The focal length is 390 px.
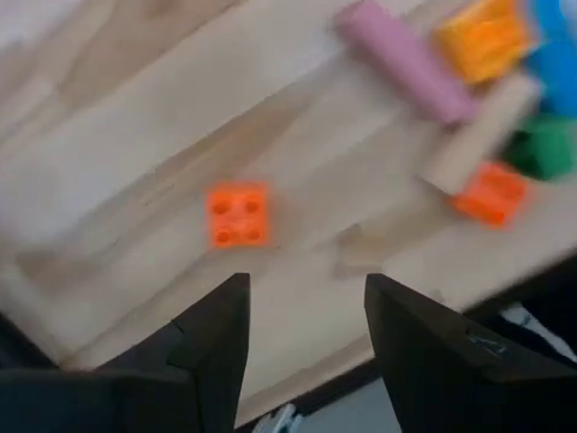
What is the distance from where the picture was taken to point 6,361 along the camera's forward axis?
227 millimetres

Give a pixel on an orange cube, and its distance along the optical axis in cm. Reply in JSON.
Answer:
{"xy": [238, 217], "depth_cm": 20.9}

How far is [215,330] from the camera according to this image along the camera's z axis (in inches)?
2.78

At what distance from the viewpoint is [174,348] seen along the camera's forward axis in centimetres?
6.4

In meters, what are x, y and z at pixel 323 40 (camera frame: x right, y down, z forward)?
(0.018, -0.090, 0.201)

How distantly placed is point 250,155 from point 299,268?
0.078 meters

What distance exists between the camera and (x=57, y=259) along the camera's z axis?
0.738 ft

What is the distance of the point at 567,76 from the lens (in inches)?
8.15

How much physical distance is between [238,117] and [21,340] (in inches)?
7.63

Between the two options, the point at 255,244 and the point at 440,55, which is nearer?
the point at 440,55

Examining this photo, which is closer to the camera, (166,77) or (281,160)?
(166,77)

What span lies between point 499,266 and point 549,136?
0.096 m

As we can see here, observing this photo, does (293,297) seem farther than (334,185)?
Yes

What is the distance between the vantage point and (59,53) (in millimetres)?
188

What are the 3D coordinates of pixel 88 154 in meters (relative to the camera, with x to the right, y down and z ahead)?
(-0.109, -0.033, 0.207)

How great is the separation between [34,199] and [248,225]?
121 mm

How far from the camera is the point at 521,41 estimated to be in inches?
7.56

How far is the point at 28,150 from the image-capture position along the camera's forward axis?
0.202 meters
